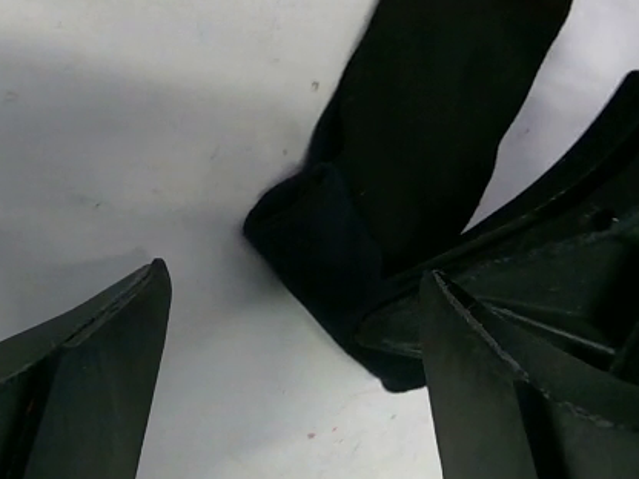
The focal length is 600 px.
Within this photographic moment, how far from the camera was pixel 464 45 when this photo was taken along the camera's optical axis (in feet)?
0.731

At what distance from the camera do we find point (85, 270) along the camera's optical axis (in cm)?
15.6

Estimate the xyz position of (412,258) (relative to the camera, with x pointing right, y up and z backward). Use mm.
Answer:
(35, -7, -225)

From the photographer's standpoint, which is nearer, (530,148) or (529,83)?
(529,83)

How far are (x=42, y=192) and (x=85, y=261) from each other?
21mm

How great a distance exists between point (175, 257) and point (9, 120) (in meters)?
0.057

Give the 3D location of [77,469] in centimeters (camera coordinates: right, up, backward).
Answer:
(-3.8, -3.6, -9.6)

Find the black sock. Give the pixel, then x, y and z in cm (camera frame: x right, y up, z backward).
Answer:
(443, 114), at (4.6, 4.7, -22.4)

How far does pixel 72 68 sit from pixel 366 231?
0.105 meters

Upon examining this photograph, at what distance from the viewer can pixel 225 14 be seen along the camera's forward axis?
6.38 inches

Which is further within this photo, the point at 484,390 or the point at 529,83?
the point at 529,83

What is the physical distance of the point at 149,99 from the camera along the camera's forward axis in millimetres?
155

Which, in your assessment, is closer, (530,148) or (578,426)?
(578,426)

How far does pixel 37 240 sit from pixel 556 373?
12.1cm

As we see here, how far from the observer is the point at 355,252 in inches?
7.55

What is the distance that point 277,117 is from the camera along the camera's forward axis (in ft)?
0.595

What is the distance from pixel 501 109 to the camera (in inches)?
9.65

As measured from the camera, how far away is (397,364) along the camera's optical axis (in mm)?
214
